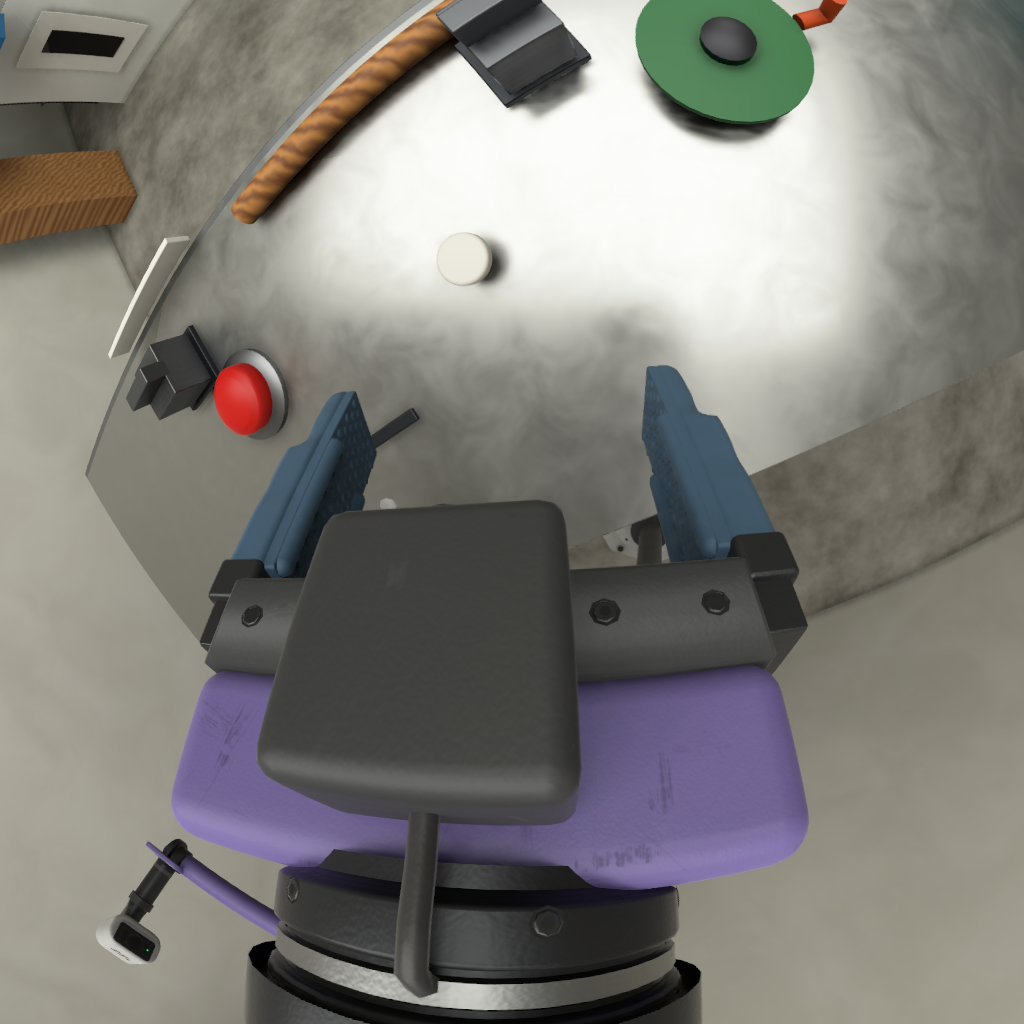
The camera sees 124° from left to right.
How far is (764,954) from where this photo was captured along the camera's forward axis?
60.6 centimetres

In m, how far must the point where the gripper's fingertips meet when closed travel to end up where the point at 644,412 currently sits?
0.047

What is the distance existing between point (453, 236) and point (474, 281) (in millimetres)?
44

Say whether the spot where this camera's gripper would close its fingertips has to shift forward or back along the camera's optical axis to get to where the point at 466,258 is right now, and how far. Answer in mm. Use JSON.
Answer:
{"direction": "forward", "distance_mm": 201}

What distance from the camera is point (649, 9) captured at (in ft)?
0.671

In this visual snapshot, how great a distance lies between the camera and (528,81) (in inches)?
10.91

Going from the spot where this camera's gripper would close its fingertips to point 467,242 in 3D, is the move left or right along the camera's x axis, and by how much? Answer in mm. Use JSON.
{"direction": "left", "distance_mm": 34}

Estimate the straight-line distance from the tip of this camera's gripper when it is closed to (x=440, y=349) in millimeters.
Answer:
315

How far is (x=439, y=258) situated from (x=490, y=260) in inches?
1.75

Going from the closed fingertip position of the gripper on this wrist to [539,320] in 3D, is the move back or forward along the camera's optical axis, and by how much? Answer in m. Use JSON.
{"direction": "forward", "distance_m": 0.244}

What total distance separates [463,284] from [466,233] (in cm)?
4.5

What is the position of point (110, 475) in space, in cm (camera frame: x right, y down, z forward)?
(-83.9, -7.6, 73.3)

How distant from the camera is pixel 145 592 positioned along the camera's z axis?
133.6cm

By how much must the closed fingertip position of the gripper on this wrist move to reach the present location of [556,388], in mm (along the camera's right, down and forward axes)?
(45, -80, 270)

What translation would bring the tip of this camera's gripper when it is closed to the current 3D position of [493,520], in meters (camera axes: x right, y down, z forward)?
(0.001, 0.035, -0.100)

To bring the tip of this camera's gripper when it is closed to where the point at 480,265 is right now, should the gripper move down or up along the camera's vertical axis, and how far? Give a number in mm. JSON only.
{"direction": "up", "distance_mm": 171}

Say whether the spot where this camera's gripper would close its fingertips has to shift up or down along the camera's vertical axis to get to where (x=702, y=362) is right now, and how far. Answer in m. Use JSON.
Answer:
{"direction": "up", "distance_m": 0.096}

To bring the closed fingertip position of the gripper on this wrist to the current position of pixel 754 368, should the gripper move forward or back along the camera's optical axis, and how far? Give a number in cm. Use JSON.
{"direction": "forward", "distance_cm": 20.8}

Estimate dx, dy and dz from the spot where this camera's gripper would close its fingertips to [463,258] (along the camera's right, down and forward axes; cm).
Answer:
(-3.7, -17.9, 20.1)

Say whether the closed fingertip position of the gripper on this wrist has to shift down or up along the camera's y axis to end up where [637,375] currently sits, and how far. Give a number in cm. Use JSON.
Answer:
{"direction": "up", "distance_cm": 8.7}
